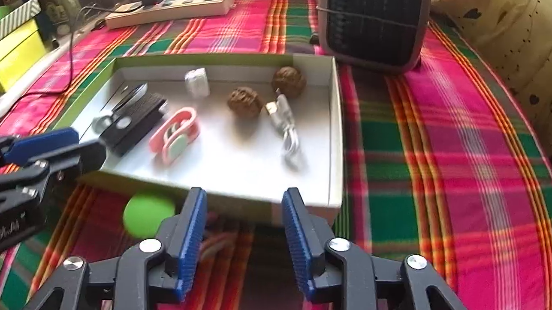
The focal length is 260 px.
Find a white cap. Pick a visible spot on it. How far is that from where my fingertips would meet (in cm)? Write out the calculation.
Where the fingertips would meet: pixel (243, 201), depth ≈ 12.9 cm
White cap: pixel (197, 82), depth ≈ 23.4 cm
Ahead = object depth - fingertip depth = 23.4 - 12.9 = 10.5 cm
Right of the fingertips ≈ -4.0 cm
Down from the fingertips ≈ -7.8 cm
Total distance = √(ahead² + right² + down²) = √(10.5² + (-4.0)² + (-7.8)²) = 13.7 cm
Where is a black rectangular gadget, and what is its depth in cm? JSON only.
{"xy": [134, 122], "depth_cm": 20.6}
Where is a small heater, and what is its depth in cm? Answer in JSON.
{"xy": [375, 13], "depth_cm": 21.1}
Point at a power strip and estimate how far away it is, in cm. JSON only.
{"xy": [171, 7], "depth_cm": 41.2}
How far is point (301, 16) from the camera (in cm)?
37.8
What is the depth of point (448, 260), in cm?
11.6
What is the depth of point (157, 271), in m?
0.07
